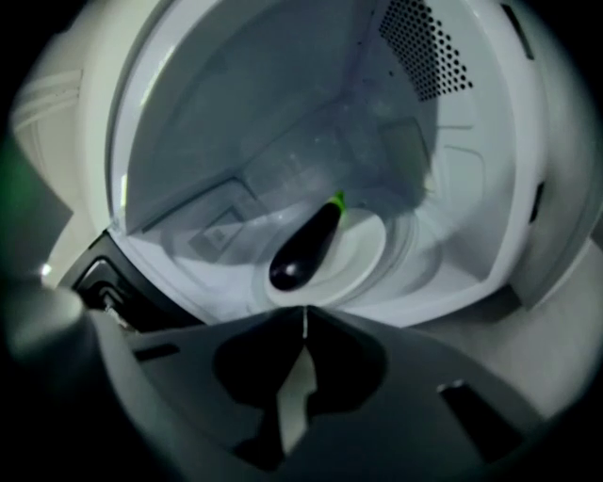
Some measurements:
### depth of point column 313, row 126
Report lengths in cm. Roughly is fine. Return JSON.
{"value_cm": 22}

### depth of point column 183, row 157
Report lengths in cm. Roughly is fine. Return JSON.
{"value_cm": 13}

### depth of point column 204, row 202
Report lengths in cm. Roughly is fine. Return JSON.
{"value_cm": 22}

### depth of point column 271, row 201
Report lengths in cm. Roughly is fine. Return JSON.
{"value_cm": 34}

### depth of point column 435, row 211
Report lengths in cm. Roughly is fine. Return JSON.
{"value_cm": 11}

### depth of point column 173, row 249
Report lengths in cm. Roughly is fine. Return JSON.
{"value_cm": 14}

